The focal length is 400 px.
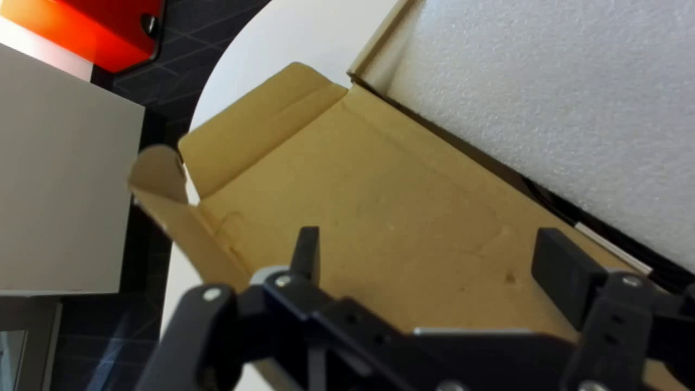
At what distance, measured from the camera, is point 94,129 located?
1444mm

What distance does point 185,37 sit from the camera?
1.743 meters

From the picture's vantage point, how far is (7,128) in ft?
3.981

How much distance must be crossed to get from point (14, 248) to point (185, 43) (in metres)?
1.021

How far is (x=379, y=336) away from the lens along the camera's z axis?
86 mm

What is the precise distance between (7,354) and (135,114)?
1449mm

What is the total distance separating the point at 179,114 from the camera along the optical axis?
1647mm

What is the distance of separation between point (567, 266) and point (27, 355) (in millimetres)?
2266

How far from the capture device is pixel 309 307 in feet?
0.326

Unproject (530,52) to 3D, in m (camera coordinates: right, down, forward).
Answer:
(0.087, -0.070, 0.193)

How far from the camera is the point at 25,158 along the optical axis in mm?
1248

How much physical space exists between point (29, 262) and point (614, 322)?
157.3 centimetres

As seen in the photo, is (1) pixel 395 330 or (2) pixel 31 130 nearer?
(1) pixel 395 330

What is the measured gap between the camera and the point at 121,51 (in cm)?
176.1

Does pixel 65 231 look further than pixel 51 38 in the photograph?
No

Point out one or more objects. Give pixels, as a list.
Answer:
- foam (554, 81)

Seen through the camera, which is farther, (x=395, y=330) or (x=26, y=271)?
(x=26, y=271)

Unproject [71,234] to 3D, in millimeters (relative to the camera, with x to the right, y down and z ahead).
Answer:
(-942, 127, 1348)
